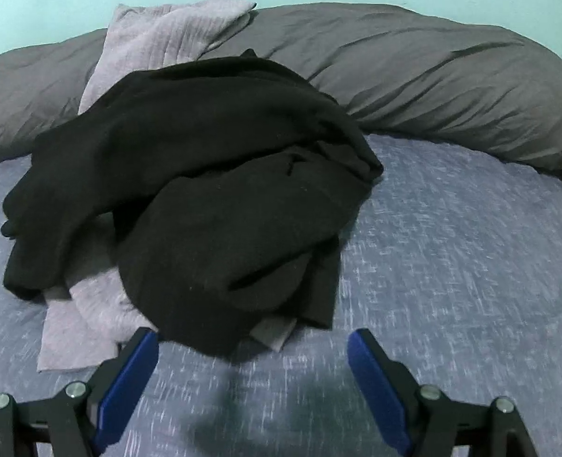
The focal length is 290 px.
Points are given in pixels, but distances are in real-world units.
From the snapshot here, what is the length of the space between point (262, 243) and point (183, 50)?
37.2cm

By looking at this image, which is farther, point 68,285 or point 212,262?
point 68,285

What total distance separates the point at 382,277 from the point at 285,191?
11.8 centimetres

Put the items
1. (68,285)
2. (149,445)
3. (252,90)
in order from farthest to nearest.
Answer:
1. (252,90)
2. (68,285)
3. (149,445)

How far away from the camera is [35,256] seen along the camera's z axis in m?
0.193

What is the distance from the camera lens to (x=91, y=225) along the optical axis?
20.9cm

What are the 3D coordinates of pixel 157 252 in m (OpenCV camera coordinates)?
(-0.080, 0.015, 0.174)

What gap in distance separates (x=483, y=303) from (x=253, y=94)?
0.300m

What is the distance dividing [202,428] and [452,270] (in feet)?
0.863

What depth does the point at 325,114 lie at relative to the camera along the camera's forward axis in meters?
0.283

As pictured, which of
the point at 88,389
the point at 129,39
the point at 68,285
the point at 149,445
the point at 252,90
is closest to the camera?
the point at 88,389

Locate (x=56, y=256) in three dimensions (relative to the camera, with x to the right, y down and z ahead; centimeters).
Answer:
(-18.8, 1.9, 18.7)

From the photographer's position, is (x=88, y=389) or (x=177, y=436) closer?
(x=88, y=389)

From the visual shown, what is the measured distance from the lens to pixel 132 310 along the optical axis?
181mm

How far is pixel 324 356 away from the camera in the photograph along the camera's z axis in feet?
0.645

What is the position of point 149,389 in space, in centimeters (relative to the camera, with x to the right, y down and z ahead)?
(-9.3, 11.5, 16.7)

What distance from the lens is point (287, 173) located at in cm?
23.5

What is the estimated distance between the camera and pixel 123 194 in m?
0.199

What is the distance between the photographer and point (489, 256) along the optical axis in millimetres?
262

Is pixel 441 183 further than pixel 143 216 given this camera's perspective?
Yes

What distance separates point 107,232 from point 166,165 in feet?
0.257

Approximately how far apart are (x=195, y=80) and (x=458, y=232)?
32.5 cm

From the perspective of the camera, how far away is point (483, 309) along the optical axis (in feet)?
0.717
